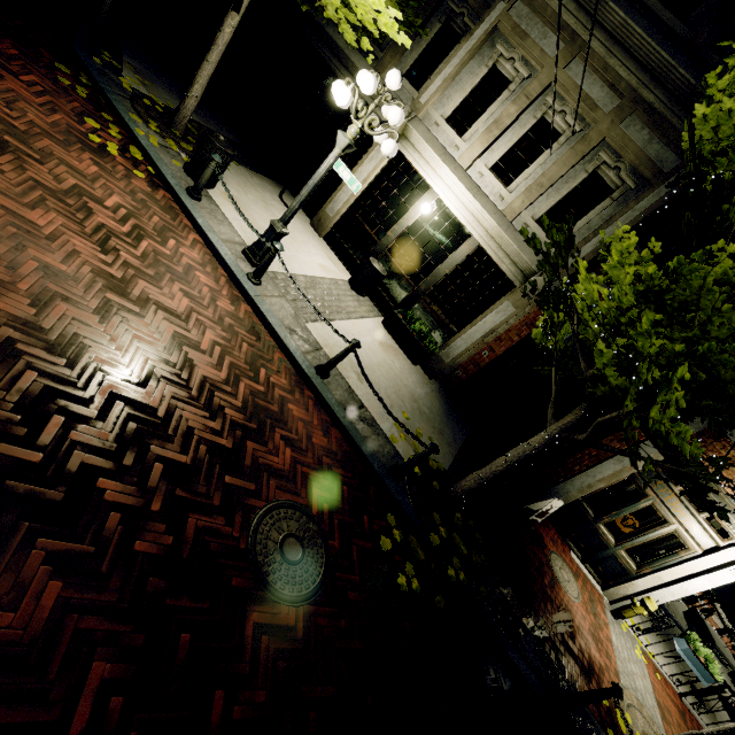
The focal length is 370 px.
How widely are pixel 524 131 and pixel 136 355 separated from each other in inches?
341

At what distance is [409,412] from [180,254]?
4911 millimetres

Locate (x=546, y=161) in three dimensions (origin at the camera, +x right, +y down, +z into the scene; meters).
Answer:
(3.83, -4.42, 7.88)

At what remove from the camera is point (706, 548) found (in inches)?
320

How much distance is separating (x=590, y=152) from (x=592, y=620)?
9.71 m

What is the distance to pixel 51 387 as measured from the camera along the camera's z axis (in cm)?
314

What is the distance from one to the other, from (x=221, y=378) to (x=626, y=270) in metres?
4.61

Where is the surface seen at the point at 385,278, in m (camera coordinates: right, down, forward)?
(0.48, -2.38, 9.82)

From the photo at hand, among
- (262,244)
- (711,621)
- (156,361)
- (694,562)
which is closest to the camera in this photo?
(156,361)

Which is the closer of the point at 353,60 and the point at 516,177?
the point at 516,177

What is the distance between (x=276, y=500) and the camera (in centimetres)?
405

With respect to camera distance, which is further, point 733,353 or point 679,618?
point 679,618

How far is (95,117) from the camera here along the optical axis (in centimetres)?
618

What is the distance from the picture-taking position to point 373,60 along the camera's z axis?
9.35m

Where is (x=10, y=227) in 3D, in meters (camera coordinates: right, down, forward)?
(-3.68, -1.44, 3.80)

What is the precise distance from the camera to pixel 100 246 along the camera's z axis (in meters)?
4.51

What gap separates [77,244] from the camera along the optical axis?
4277mm

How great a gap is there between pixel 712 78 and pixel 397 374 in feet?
20.5

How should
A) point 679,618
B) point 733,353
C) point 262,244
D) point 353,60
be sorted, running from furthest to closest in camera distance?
point 679,618, point 353,60, point 262,244, point 733,353

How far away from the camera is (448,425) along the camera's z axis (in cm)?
854

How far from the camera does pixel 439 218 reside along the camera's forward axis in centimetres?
897

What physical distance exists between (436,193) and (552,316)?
174 inches

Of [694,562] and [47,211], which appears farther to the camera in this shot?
[694,562]
